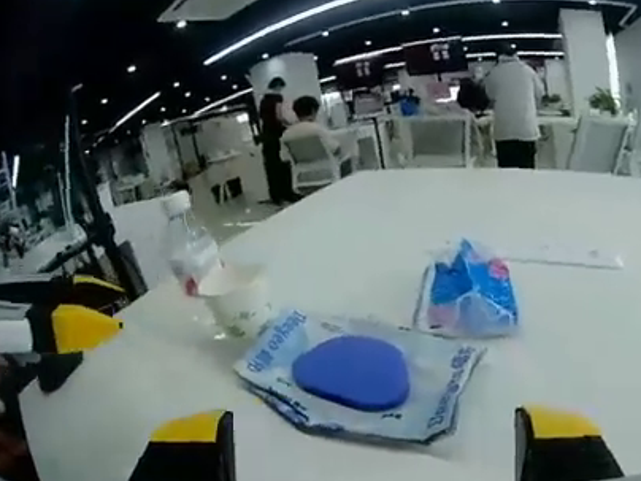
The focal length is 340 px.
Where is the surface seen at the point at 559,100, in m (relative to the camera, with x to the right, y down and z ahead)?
(3.730, -2.418, 4.096)

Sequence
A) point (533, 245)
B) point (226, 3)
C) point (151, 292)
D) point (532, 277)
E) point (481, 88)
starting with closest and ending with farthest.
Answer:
point (532, 277) → point (533, 245) → point (151, 292) → point (481, 88) → point (226, 3)

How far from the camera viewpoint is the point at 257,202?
4595mm

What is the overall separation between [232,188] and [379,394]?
5316 mm

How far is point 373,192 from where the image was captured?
85.7cm

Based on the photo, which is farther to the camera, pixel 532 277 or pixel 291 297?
pixel 291 297

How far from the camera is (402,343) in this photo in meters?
0.290

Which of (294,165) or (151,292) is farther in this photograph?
(294,165)

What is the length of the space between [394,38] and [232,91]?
3.121 meters

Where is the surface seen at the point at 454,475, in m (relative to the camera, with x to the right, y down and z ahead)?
(0.083, 0.154, 0.167)

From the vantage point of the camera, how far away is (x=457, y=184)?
2.596 feet

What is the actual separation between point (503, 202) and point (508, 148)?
7.073ft

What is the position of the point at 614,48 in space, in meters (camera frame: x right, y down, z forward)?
(4.638, -3.466, 3.247)

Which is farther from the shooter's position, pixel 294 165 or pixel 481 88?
pixel 294 165

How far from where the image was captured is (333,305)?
0.405 meters

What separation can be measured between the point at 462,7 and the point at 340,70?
2892 mm

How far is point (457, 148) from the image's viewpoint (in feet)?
6.650

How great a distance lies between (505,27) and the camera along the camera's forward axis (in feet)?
14.428

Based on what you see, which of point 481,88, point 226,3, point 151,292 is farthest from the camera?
point 226,3

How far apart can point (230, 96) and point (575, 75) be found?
5945 mm

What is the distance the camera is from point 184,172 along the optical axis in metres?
5.772

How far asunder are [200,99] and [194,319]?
6.332 m

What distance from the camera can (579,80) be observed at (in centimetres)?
356.3
